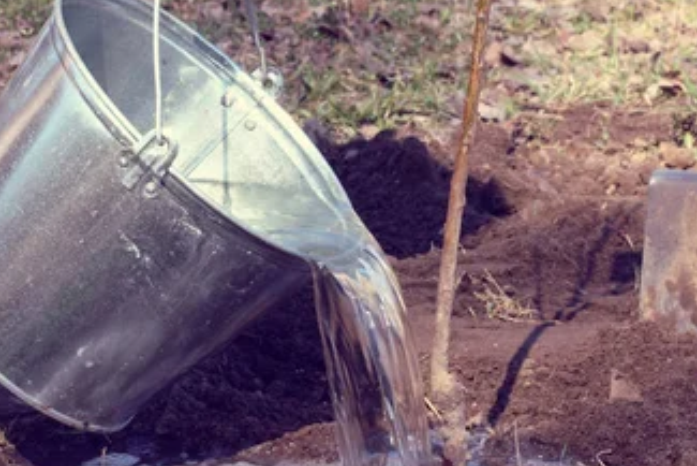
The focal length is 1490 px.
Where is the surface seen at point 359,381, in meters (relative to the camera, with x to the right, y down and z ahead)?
(0.02, 0.28, 2.80)

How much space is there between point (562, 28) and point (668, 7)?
54 cm

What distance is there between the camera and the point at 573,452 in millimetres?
3008

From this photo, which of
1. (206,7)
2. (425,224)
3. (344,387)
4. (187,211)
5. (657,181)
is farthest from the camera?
(206,7)

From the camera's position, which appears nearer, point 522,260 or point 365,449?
point 365,449

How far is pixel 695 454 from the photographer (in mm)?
2808

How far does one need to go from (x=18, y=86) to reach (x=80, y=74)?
0.80ft

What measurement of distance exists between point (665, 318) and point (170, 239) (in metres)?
1.47

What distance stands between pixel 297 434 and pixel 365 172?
58.0 inches

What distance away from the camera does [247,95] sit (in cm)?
287

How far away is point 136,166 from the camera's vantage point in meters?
2.31

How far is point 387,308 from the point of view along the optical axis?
262 cm

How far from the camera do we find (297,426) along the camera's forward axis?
3.13m

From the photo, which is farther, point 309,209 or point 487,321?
point 487,321

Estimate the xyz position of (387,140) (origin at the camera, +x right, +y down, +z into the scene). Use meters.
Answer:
(0.12, -0.28, 4.54)

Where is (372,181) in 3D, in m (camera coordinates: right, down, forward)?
(0.07, -0.15, 4.37)

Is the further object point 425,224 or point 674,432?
point 425,224

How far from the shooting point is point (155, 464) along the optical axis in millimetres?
2965

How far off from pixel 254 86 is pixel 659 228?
3.65 feet

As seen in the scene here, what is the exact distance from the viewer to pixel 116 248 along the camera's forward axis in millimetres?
2392

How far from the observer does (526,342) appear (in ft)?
11.2

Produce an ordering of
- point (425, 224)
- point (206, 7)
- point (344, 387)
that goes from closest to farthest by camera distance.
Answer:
point (344, 387)
point (425, 224)
point (206, 7)

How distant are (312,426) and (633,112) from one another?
211 centimetres
